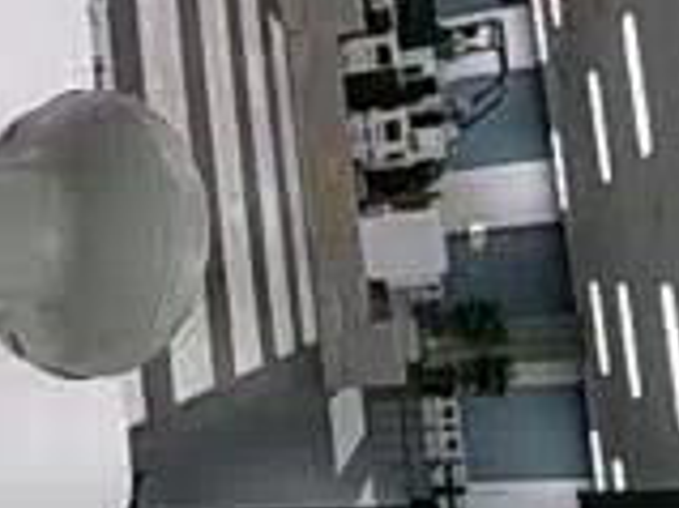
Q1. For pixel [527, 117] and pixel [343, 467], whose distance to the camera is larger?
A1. pixel [527, 117]

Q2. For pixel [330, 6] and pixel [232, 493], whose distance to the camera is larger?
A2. pixel [330, 6]

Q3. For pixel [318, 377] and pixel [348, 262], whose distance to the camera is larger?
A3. pixel [348, 262]

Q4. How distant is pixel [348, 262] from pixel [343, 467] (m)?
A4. 1.61

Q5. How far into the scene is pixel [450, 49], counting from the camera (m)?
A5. 11.69

